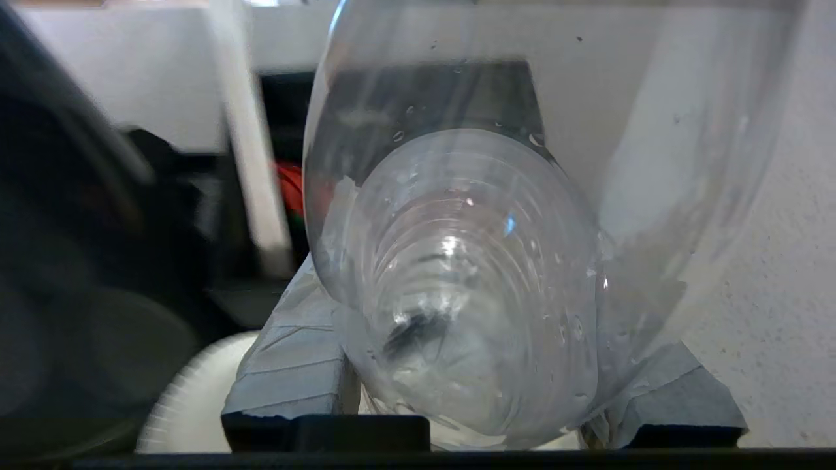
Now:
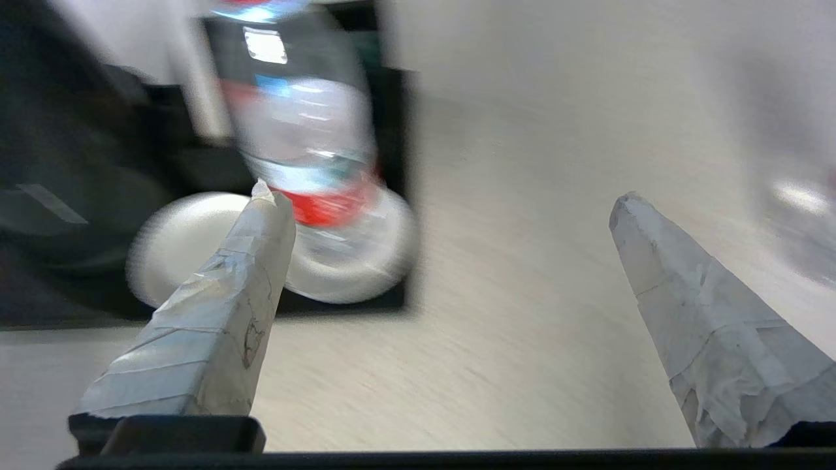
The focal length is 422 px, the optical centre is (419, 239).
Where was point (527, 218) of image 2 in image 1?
[735, 390]
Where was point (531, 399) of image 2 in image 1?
out of view
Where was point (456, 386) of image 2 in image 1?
out of view
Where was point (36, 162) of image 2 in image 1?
out of view
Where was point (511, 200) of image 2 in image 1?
[702, 356]
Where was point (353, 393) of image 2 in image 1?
out of view
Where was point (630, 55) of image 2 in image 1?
[803, 139]
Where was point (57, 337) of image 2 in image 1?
out of view
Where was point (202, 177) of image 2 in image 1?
[251, 317]
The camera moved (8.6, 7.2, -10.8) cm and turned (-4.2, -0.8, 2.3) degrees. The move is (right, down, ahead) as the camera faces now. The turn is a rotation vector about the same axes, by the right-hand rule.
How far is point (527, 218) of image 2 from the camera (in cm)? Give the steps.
In image 1: (735, 390)
Lens distortion: small
Corrected for the turn = (735, 390) rotated by (4.2, 0.8, -2.3) degrees = (742, 345)
Parallax in x = 742 - 527 = 215 px
Pixels from centre = 742 - 419 = 323 px
Depth = (focal length * move right - pixels from centre * move ahead) / parallax = (422 * 8.6 - 323 * (-10.8)) / 215 = (3629.2 - (-3488.4)) / 215 = 7117.6 / 215 = 33.1 cm
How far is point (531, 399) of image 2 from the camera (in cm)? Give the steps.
In image 1: out of view, so can't triangulate
Estimated depth ~ 25.8 cm
